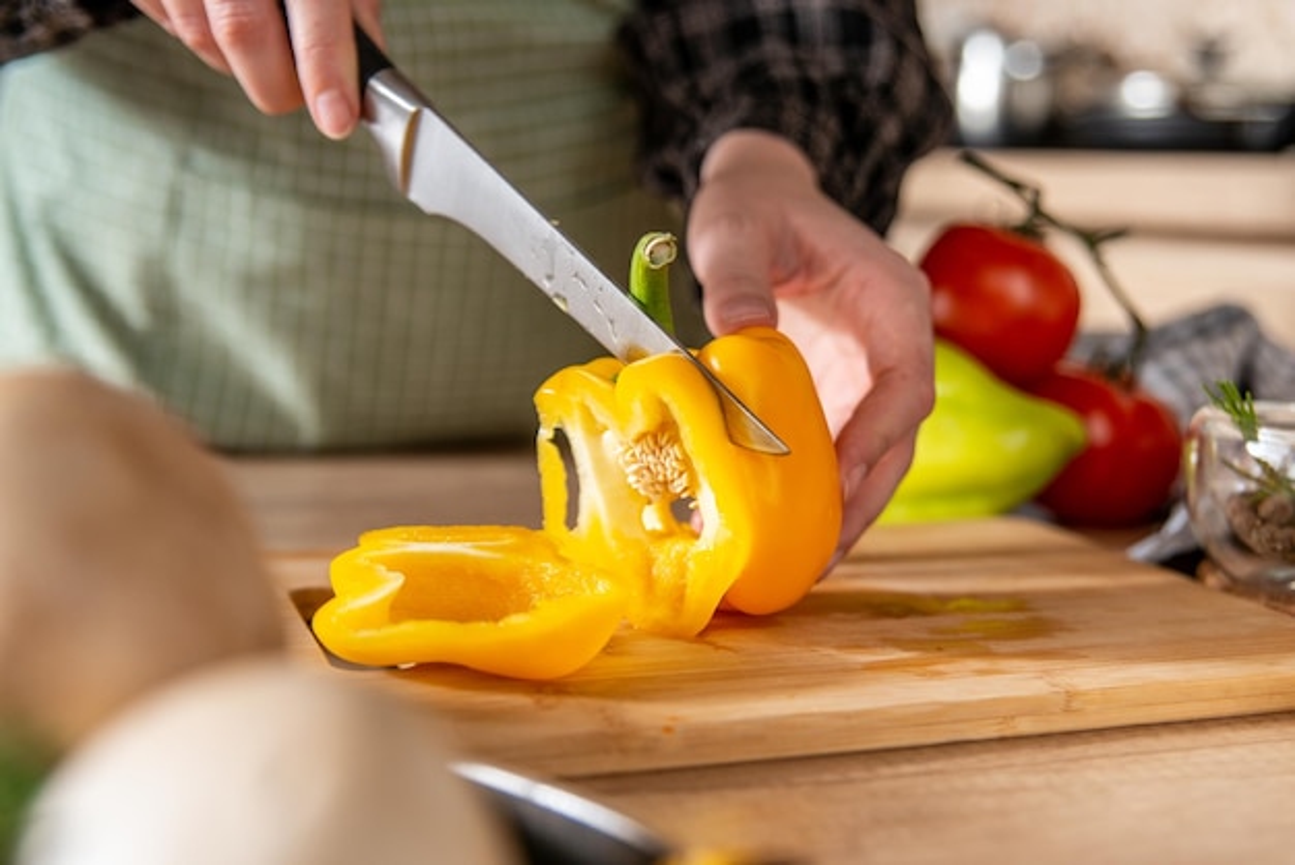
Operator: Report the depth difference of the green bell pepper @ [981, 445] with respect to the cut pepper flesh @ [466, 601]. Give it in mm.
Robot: 196 mm
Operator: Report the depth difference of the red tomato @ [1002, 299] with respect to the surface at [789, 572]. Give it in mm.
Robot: 221 mm
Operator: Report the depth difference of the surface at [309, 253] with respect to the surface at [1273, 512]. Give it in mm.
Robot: 260 mm
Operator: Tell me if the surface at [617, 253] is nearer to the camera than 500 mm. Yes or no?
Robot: no
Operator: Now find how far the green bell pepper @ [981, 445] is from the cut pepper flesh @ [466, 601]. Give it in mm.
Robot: 266 mm
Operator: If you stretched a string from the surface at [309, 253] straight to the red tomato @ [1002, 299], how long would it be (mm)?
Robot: 283 mm
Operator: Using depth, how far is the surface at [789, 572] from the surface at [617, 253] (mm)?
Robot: 369 mm
